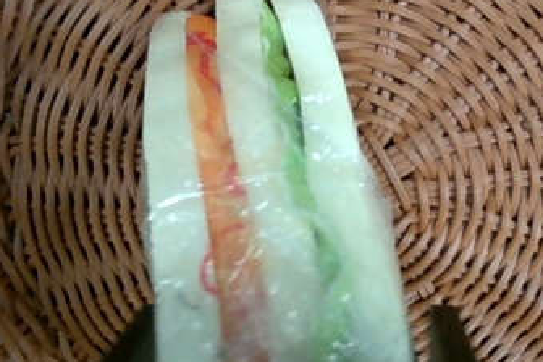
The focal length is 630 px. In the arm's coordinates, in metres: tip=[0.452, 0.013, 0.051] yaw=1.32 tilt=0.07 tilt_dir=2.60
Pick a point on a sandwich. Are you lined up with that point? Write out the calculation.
Sandwich: at (273, 270)
Where the gripper would land: (303, 331)
Offset right in the image ≈ -0.004 m
Offset up in the image ≈ 0.027 m
Image right, in the arm's axes = (cos(yaw), sin(yaw)) = (cos(1.32), sin(1.32)) = (0.248, 0.969)
Image up, in the arm's axes = (-sin(yaw), cos(yaw)) = (-0.969, 0.248)
Move = offset right × image right + offset up × image up = -0.004 × (0.248, 0.969) + 0.027 × (-0.969, 0.248) = (-0.027, 0.003) m
New position = tip + move = (0.452, 0.013) + (-0.027, 0.003) = (0.425, 0.016) m
Length of the move = √((-0.027)² + 0.003²) = 0.027 m
Lined up (within 0.02 m)? 0.027 ≥ 0.02, so no
